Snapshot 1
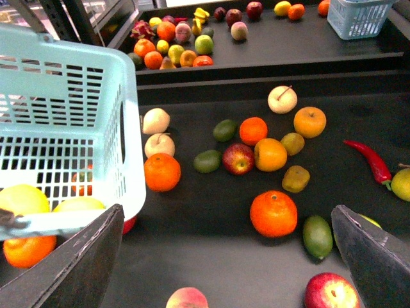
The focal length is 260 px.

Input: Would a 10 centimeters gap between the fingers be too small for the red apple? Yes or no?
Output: no
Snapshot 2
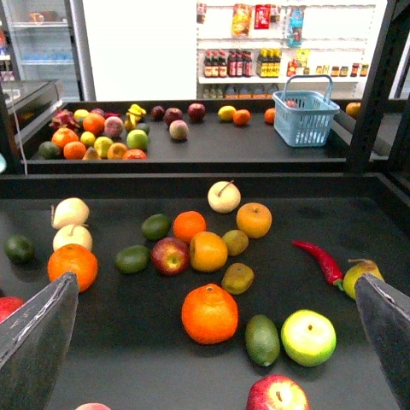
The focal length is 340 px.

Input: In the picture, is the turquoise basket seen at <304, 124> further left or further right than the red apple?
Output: right
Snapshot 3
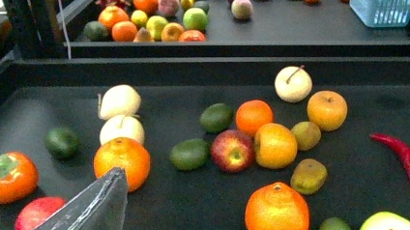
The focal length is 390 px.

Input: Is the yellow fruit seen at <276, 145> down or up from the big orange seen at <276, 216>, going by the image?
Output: up
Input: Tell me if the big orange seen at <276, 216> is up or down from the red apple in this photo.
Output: down
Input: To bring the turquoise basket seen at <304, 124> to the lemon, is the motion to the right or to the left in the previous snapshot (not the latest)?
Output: left
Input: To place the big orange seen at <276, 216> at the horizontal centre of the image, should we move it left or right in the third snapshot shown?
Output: left
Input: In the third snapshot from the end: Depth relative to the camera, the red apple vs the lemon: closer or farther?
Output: farther
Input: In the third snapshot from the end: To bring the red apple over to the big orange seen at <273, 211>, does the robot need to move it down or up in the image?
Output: down
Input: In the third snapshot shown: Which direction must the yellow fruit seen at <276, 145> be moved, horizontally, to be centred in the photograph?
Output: left
